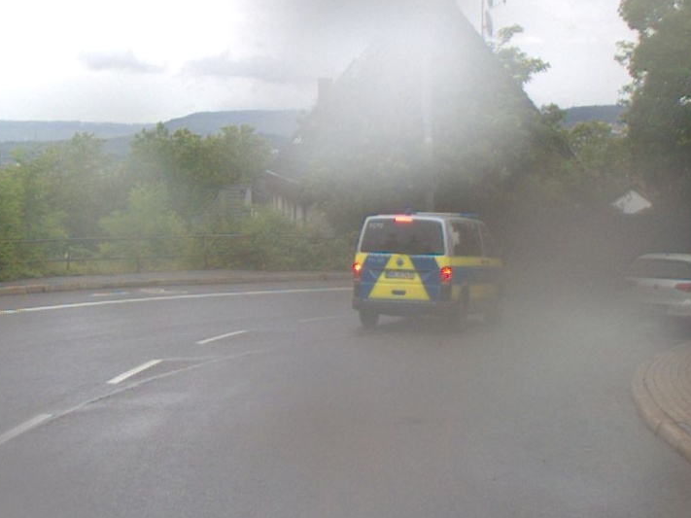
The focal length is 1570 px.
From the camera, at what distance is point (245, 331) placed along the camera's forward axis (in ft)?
86.5

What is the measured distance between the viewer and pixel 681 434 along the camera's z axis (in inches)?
529

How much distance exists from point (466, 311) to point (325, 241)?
1726 cm

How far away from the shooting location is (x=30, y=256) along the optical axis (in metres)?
34.8

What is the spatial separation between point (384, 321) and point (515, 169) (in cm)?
2287

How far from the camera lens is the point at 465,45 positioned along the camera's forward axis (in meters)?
49.7

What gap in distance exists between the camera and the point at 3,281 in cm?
3242

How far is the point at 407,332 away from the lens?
27.6 meters

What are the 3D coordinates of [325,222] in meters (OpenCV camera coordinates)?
(-0.70, -1.18, 52.81)

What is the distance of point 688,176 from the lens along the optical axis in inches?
2489

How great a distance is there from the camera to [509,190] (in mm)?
50287

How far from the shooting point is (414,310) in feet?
88.0

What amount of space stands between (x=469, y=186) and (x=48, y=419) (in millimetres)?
34816

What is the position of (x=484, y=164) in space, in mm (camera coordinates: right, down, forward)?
(4147, -2719, 47667)

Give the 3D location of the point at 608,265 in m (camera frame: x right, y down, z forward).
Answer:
(9.10, 0.23, 55.27)
